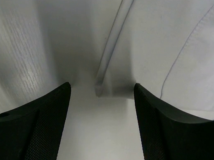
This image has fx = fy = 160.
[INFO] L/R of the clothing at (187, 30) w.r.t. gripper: right
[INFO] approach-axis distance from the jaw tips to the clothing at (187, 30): 3cm
